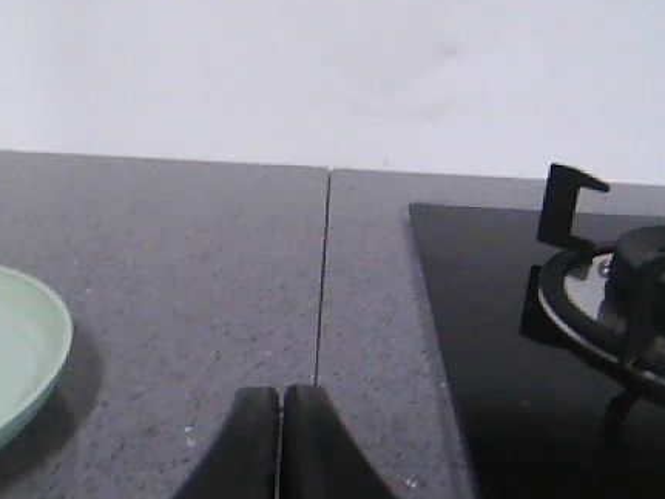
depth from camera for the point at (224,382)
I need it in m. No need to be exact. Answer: Estimated at 0.35m.
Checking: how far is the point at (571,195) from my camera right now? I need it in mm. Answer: About 473mm from the camera.
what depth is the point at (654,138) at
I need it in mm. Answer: I'd estimate 663mm.
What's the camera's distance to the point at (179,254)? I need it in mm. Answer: I'd estimate 483mm.
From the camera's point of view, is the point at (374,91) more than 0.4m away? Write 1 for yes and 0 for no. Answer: 1
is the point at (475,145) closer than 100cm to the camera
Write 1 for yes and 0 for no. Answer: 1
